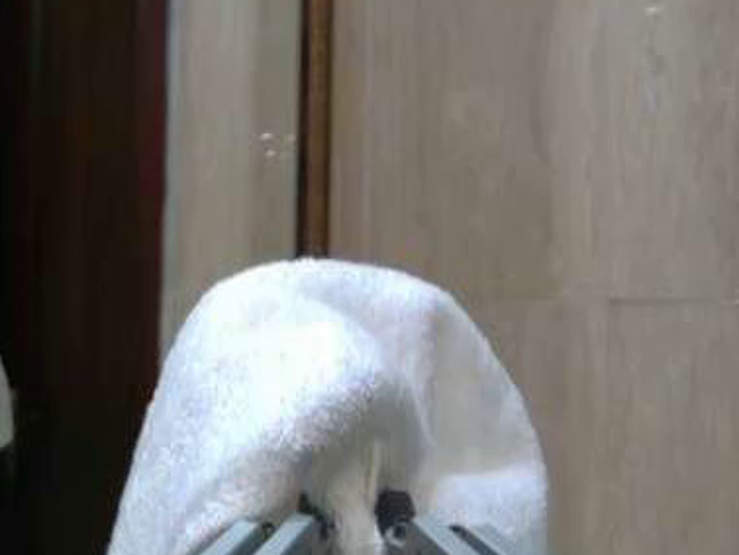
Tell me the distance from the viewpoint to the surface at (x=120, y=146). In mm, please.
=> about 1103 mm
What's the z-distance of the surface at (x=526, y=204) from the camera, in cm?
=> about 64.6 cm
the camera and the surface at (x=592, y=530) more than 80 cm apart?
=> no
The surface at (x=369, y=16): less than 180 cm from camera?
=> yes
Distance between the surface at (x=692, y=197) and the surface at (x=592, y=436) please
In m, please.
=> about 0.178 m
